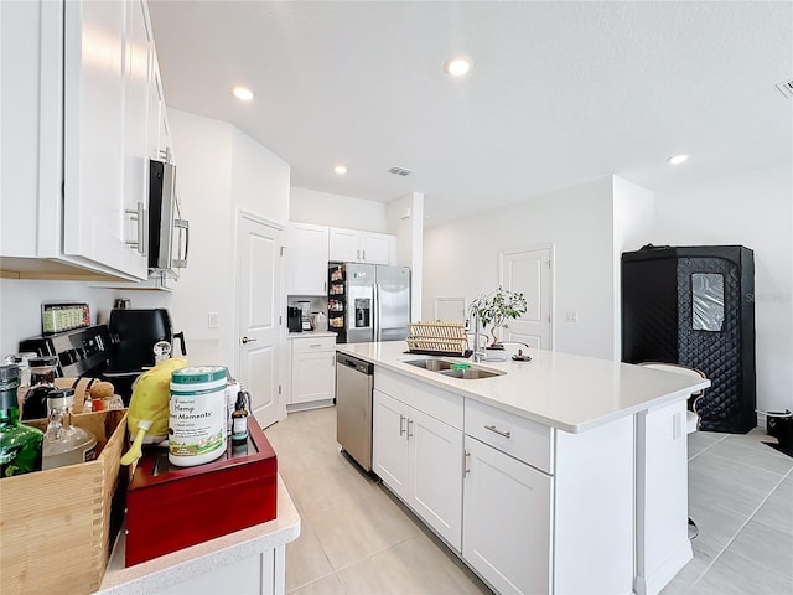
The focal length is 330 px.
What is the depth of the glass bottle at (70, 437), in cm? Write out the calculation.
Endpoints: (70, 388), (67, 465)
Real span ≈ 13.2 cm
Span in the image = sqrt((70 - 67)^2 + (465 - 388)^2) = 77 px
Depth = focal length * real span / span in the image = 330 * 13.2 / 77 = 56.6 cm
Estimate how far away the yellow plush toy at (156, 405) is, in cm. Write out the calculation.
Endpoints: (171, 357), (145, 443)
Real span ≈ 17.3 cm
Span in the image = sqrt((171 - 145)^2 + (443 - 357)^2) = 90 px
Depth = focal length * real span / span in the image = 330 * 17.3 / 90 = 63.4 cm
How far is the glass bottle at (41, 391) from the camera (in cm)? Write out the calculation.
Endpoints: (44, 356), (35, 419)
Real span ≈ 13.8 cm
Span in the image = sqrt((44 - 35)^2 + (419 - 356)^2) = 64 px
Depth = focal length * real span / span in the image = 330 * 13.8 / 64 = 71.2 cm
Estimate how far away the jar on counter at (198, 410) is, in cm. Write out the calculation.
Endpoints: (199, 366), (197, 465)
Real span ≈ 18.4 cm
Span in the image = sqrt((199 - 197)^2 + (465 - 366)^2) = 99 px
Depth = focal length * real span / span in the image = 330 * 18.4 / 99 = 61.3 cm
